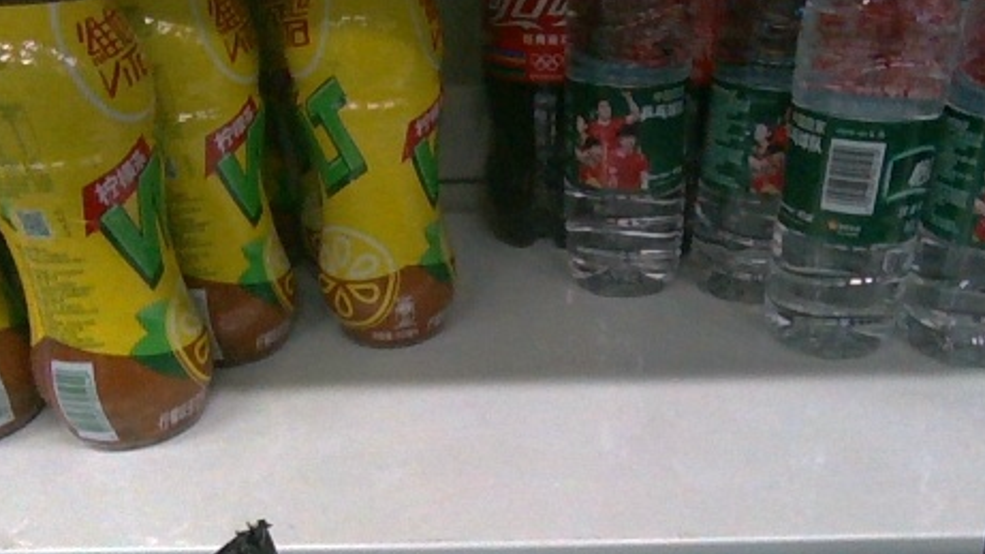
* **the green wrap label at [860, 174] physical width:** 6.0 centimetres
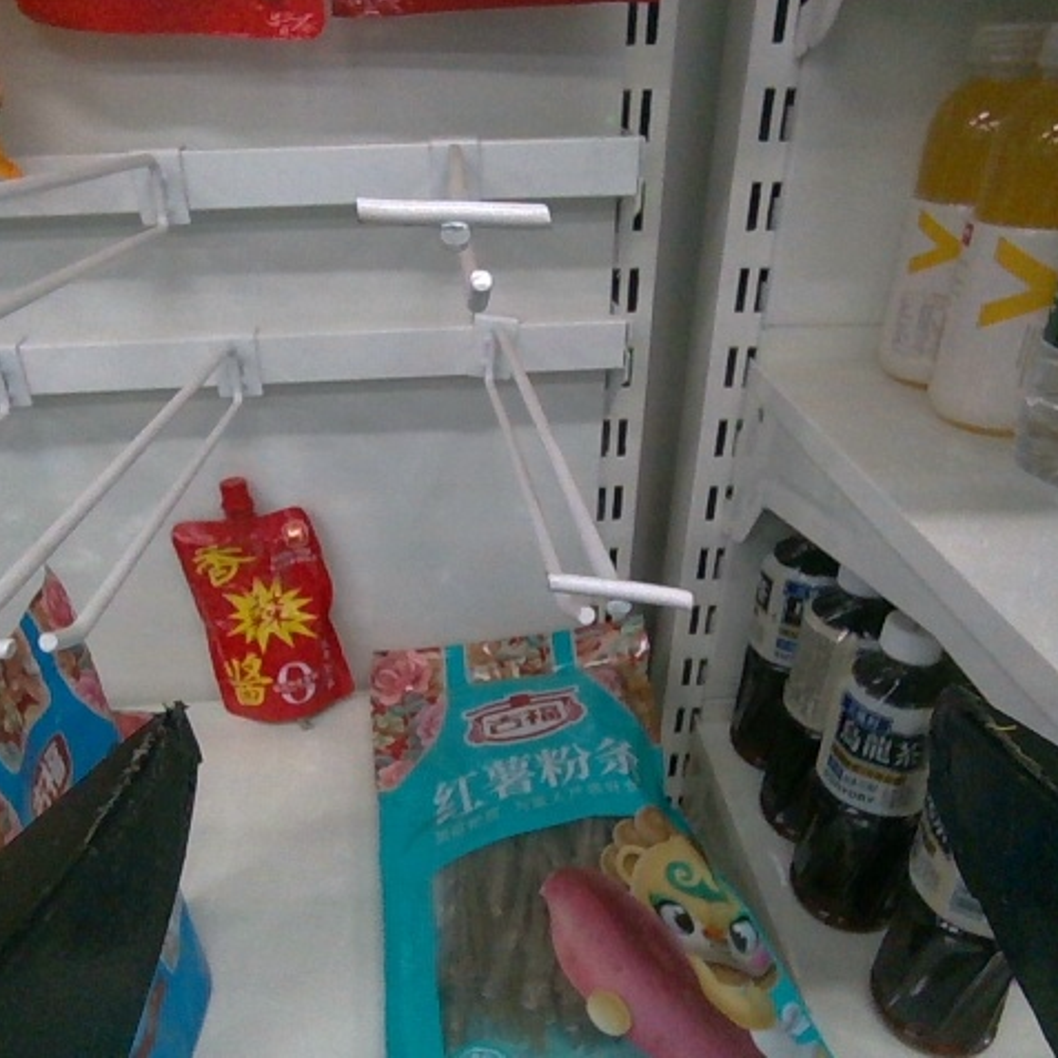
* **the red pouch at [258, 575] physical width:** 9.0 centimetres
